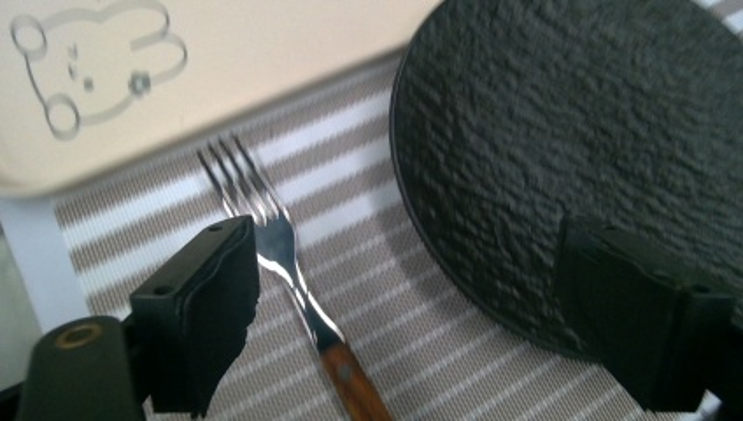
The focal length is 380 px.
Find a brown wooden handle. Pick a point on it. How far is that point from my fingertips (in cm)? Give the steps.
Where the fingertips would meet: pixel (401, 232), depth ~ 11.2 cm
Brown wooden handle: pixel (354, 388), depth ~ 16.6 cm
Ahead = object depth - fingertip depth = 16.6 - 11.2 = 5.4 cm
Right of the fingertips ~ -1.6 cm
Down from the fingertips ~ 7.1 cm
Straight-line distance = sqrt(ahead**2 + right**2 + down**2) = sqrt(5.4**2 + (-1.6)**2 + 7.1**2) = 9.1 cm
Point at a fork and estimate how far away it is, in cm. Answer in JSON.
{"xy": [249, 197], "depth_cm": 18.2}
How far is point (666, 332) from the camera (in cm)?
6.4
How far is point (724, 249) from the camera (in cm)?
17.9
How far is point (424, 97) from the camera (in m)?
0.183
